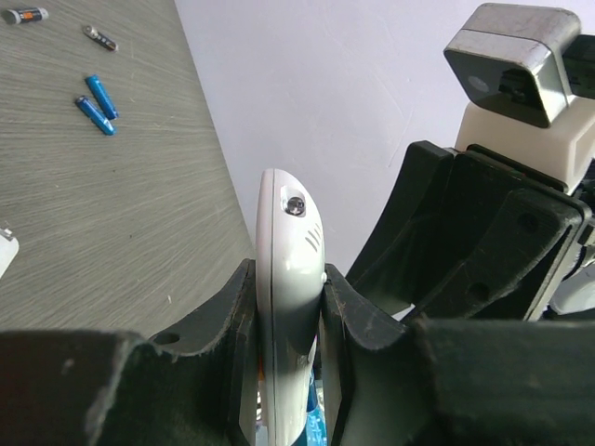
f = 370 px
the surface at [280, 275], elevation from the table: 0.188 m
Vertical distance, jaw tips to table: 0.181 m
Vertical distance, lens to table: 0.211 m
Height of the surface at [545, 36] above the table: 0.287 m
